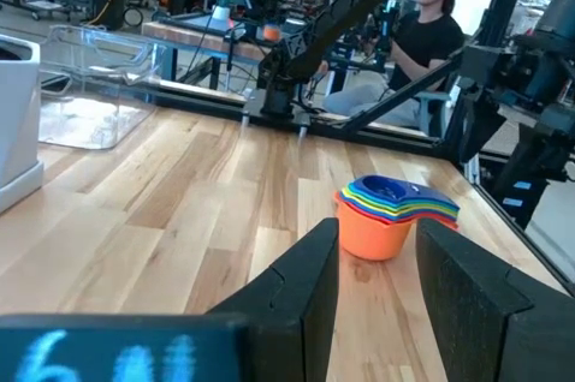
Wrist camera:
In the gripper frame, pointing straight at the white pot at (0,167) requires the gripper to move down.
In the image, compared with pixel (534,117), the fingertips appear lower.
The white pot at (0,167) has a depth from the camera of 332 mm.
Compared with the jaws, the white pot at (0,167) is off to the left.
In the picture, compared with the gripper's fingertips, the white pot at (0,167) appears higher.
